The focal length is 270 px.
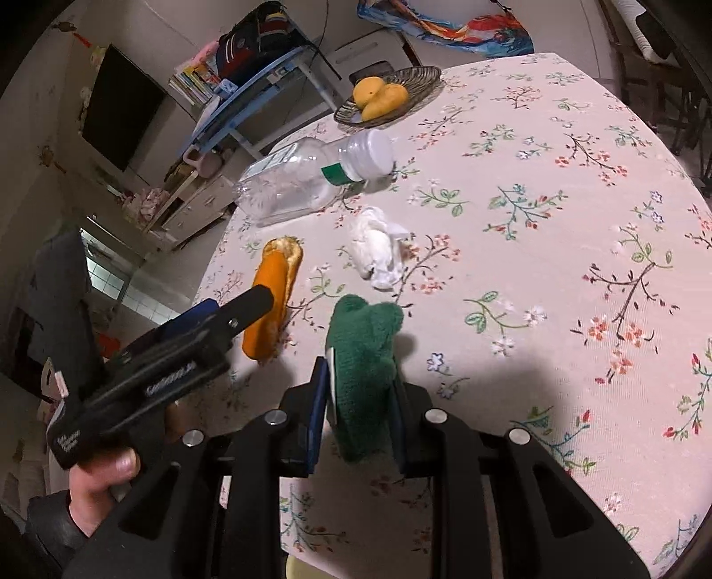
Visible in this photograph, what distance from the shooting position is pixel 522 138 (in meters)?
0.149

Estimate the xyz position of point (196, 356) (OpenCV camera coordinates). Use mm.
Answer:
(-66, 24, 97)

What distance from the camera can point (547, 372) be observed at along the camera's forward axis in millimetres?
89

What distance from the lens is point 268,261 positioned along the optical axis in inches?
7.91

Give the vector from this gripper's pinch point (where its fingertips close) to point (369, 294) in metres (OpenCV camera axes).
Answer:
(0.007, -0.039, 0.032)

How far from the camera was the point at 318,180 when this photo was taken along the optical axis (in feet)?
0.686

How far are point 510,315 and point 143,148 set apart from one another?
8.645 ft

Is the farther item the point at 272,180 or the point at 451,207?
the point at 272,180

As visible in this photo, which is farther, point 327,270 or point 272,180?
point 272,180

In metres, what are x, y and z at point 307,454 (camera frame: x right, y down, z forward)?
(-0.013, 0.042, 0.065)

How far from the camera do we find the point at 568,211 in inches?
4.34

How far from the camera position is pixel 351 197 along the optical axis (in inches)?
8.63

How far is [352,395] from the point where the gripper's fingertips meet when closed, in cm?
3.0

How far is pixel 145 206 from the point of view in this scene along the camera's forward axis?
168.1 centimetres

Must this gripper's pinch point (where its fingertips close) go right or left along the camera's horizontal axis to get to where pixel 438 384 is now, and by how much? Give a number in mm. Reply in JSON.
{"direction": "right", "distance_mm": 36}

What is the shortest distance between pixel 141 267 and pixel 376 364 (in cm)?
487.1

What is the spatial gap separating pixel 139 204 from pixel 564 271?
10.563 ft

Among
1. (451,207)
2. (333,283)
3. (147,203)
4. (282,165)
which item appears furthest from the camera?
(147,203)

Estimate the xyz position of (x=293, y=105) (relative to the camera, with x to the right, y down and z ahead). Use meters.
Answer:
(-0.338, -1.042, 1.183)

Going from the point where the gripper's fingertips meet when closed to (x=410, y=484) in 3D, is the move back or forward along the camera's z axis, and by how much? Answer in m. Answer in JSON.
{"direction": "back", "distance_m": 0.033}

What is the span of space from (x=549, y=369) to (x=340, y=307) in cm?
9.7

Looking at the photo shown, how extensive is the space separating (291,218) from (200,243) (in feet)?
6.604

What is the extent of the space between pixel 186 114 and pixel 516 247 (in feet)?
6.792

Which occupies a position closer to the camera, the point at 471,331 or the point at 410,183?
the point at 471,331

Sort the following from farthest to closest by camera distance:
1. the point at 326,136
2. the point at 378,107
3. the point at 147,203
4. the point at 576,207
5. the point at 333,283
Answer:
the point at 147,203
the point at 326,136
the point at 378,107
the point at 333,283
the point at 576,207

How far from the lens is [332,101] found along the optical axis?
39.74 inches

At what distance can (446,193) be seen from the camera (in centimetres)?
16.5
